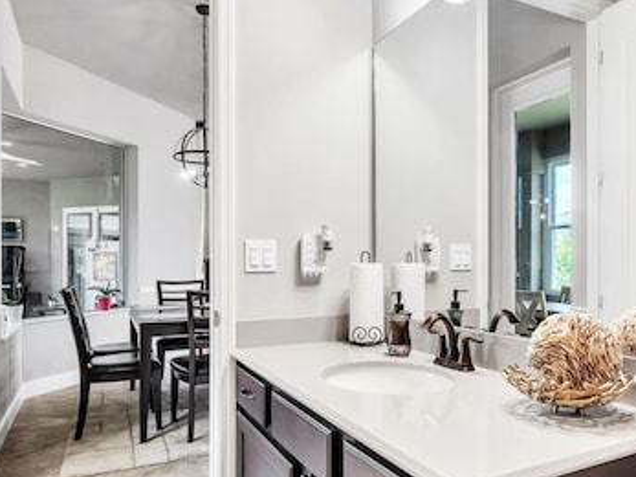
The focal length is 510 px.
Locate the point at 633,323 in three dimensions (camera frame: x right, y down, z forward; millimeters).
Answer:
(708, 192, 1094)

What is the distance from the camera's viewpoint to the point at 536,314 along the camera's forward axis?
1.39 m

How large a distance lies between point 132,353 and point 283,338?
7.40 feet

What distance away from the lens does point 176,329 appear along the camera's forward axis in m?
3.38

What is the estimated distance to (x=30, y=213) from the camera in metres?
4.64

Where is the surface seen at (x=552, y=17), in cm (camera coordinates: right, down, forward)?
(64, -59, 137)

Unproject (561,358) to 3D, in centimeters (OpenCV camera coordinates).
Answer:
(49, 24, 99)

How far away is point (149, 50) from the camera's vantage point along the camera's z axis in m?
4.31

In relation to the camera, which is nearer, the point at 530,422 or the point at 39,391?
the point at 530,422

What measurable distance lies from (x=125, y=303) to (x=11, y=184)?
4.86 feet

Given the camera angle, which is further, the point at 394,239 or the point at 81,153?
the point at 81,153

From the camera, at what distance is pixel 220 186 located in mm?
1835

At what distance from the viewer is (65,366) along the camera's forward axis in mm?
4700

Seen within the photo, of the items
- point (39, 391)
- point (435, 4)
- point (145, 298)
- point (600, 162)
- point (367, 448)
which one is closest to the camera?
point (367, 448)

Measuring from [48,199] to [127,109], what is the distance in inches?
45.1

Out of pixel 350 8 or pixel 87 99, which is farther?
pixel 87 99

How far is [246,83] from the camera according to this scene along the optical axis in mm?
1886

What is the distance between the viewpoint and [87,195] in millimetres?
5046

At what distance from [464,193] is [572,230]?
49cm

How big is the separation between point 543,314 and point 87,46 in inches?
165

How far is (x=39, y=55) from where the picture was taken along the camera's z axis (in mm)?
4413

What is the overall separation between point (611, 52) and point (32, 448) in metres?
3.58

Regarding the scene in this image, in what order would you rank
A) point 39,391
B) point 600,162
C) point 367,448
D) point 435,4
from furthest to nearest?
point 39,391
point 435,4
point 600,162
point 367,448
